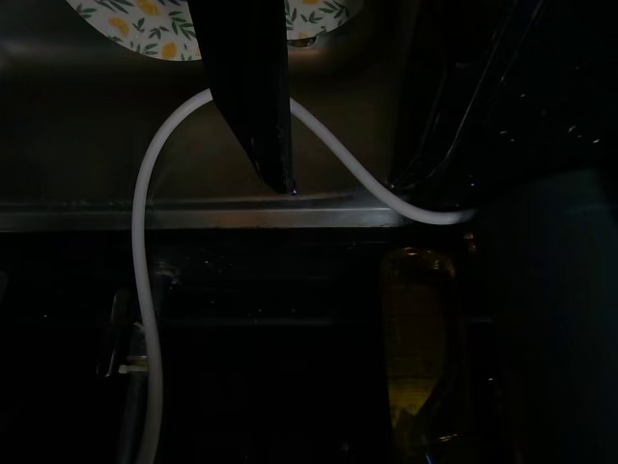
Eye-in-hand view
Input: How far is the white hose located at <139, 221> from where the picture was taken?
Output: 33.9 cm.
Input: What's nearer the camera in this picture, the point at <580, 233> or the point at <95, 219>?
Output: The point at <580, 233>.
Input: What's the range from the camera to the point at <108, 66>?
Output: 39.6 cm.
